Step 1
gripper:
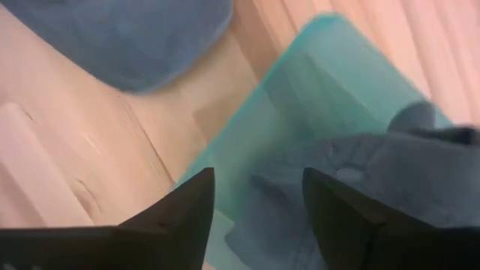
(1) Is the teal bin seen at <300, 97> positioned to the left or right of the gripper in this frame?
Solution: right
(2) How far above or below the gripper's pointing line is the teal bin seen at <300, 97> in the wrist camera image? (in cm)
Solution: up: 1.0 centimeters
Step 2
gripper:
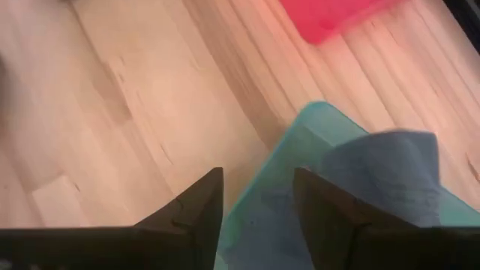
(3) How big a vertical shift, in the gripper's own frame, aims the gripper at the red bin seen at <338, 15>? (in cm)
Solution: up: 8.9 centimeters
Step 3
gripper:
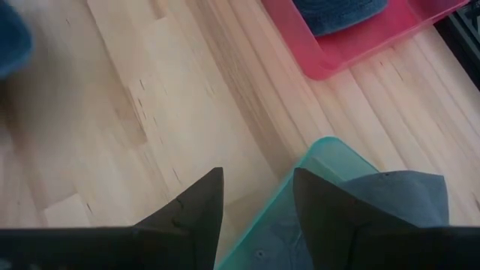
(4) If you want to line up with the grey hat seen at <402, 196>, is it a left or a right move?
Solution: right
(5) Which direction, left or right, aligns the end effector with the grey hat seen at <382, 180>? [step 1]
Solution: right
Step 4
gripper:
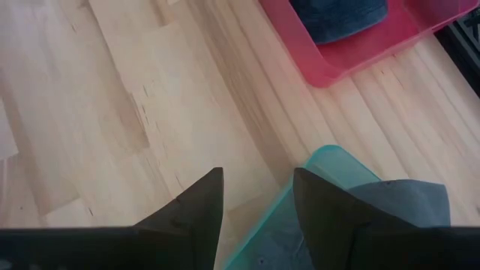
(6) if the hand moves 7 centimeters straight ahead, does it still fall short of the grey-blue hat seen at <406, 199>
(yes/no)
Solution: no
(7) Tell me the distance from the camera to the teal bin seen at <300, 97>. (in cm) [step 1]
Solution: 22.2 centimeters
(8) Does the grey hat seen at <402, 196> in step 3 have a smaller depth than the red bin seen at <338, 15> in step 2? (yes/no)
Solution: yes
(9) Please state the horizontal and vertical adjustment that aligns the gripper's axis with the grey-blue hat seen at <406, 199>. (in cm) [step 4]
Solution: right: 10.6 centimeters / down: 4.4 centimeters
